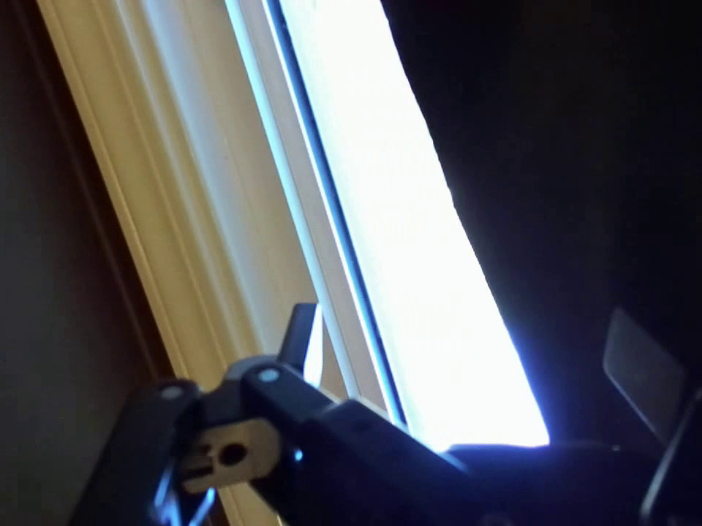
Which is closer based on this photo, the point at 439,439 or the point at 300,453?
the point at 300,453

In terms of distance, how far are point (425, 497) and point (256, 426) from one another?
0.048 m

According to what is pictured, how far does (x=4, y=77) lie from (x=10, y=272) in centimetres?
12.4

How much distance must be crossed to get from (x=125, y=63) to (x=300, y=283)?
175mm

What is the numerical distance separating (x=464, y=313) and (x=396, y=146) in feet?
0.433

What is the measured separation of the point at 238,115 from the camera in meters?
0.341

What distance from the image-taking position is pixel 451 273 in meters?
0.393

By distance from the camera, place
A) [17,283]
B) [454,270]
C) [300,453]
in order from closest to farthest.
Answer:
[300,453] < [17,283] < [454,270]

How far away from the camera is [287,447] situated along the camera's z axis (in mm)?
102

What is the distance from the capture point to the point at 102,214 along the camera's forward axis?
36.7 centimetres

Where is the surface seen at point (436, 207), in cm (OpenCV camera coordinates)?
(6.1, -4.0, 38.4)

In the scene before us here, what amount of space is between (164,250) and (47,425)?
0.122 m

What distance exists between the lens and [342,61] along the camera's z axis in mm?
370

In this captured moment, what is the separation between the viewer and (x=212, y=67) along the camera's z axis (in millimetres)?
339

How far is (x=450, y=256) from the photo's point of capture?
39.0cm

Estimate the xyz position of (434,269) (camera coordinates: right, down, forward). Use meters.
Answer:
(0.062, 0.005, 0.394)

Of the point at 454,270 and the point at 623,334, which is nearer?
the point at 623,334

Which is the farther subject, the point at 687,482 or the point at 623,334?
the point at 623,334

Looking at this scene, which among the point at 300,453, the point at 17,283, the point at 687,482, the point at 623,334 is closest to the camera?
the point at 687,482

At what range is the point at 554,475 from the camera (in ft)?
0.287

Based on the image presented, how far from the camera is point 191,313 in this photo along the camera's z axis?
1.160 ft

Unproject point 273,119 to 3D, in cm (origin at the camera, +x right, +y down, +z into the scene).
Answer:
(-5.0, -9.3, 35.0)

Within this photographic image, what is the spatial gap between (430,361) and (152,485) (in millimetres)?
336
